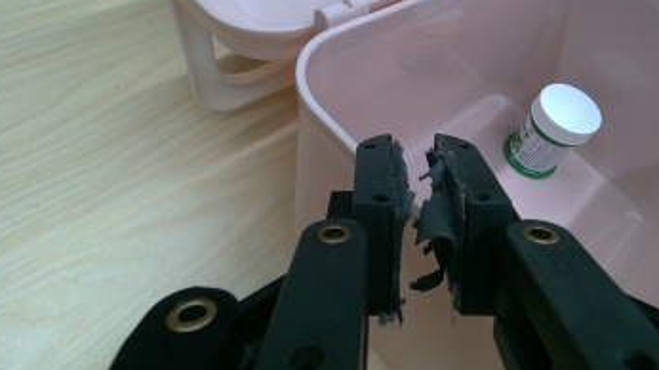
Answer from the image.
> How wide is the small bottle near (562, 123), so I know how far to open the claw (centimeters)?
3.2cm
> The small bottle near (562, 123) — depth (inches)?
I'd estimate 9.6in.
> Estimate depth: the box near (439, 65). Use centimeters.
Depth: 22.5cm.
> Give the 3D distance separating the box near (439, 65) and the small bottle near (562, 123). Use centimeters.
It's about 8.3cm.
